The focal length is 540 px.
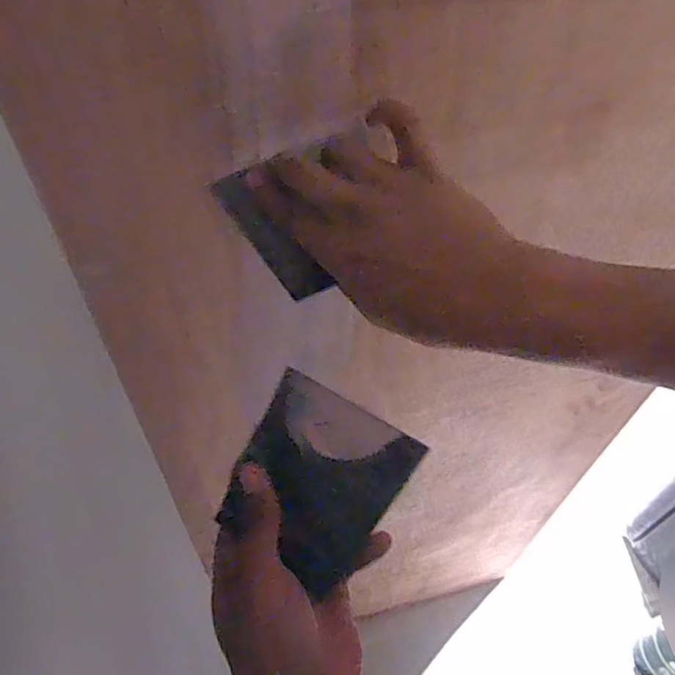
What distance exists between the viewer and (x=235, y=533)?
297 millimetres

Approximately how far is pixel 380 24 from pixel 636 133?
25.5cm

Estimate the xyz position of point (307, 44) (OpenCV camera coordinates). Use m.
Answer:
(-0.017, -0.172, 0.315)

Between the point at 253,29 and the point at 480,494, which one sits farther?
the point at 480,494

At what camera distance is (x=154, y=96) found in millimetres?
312

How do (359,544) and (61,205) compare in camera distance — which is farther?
(61,205)

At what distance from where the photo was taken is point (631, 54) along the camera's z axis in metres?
0.39

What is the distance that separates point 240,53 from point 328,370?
0.982 ft

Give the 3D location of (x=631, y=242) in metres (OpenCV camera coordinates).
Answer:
(0.296, -0.096, 0.541)

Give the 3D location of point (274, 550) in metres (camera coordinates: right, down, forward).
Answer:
(-0.034, 0.114, 0.288)

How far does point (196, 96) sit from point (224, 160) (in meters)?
0.04

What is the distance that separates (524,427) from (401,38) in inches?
24.66

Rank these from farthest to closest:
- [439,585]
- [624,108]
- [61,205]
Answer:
[439,585]
[624,108]
[61,205]

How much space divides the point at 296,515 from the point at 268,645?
0.07 meters

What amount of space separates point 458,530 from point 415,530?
14.0 centimetres

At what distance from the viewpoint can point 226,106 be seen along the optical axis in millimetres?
327

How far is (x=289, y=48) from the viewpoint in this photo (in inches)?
12.33

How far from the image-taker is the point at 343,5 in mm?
307

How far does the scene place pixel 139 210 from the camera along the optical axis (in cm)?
36.6

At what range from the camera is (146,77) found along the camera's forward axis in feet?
0.99

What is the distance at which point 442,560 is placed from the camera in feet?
3.89

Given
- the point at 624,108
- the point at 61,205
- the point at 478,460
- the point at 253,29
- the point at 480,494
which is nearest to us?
the point at 253,29
